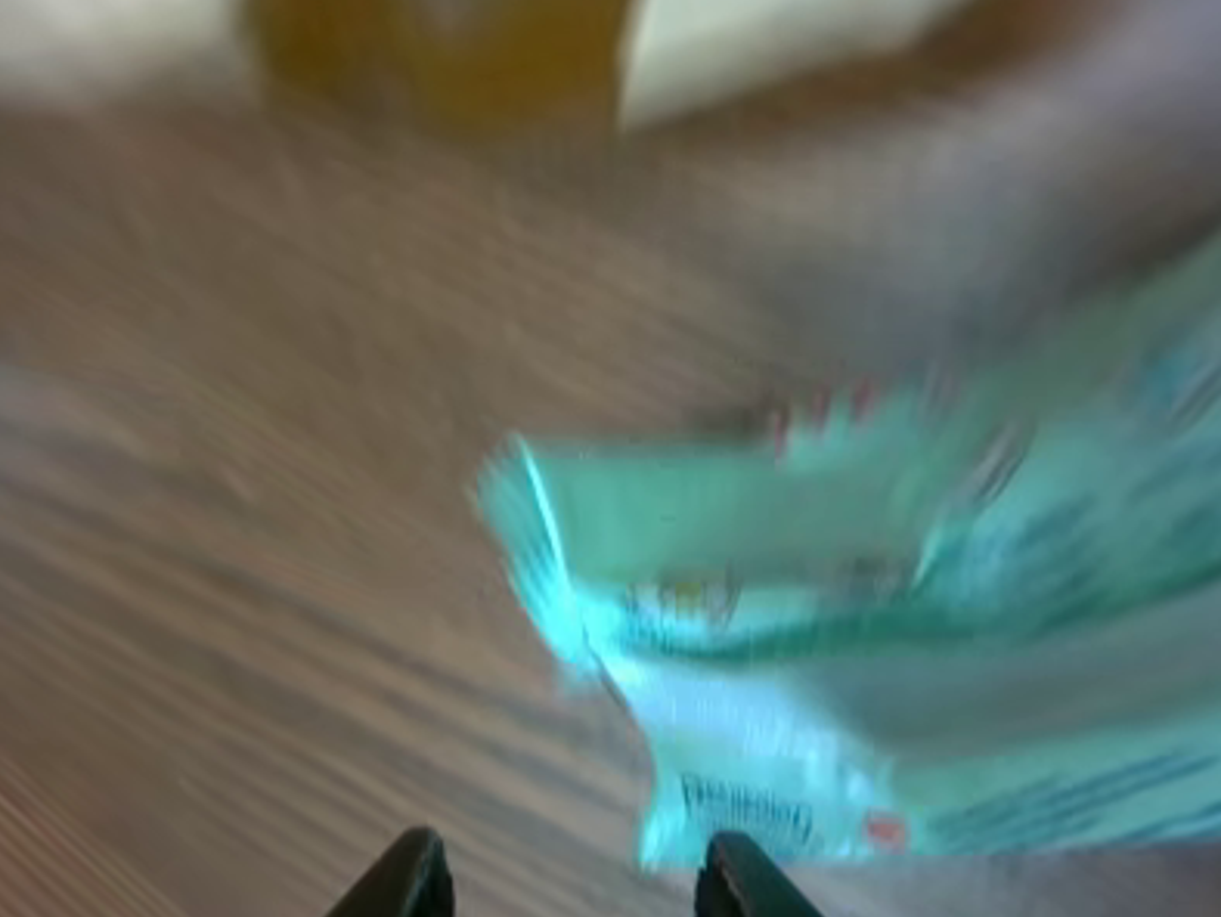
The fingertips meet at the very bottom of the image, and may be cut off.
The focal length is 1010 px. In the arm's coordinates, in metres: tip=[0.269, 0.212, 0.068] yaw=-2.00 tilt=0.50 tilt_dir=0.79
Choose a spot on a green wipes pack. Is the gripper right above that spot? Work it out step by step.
Green wipes pack: at (1104, 596)
Where the gripper would land: (699, 729)
Gap right in the picture ≈ 0.042 m
Gap up in the picture ≈ 0.024 m
Picture right, in the arm's axes = (cos(yaw), sin(yaw)) = (cos(-2.00), sin(-2.00)) = (-0.416, -0.909)
Picture up, in the arm's axes = (-sin(yaw), cos(yaw)) = (0.909, -0.416)
Move = gap right × picture right + gap up × picture up = 0.042 × (-0.416, -0.909) + 0.024 × (0.909, -0.416) = (0.004, -0.048) m
Goal = tip + move = (0.269, 0.212) + (0.004, -0.048) = (0.273, 0.164) m
Distance to move = √(0.004² + (-0.048)²) = 0.048 m
Lined up (within 0.02 m)? 0.048 ≥ 0.02, so no
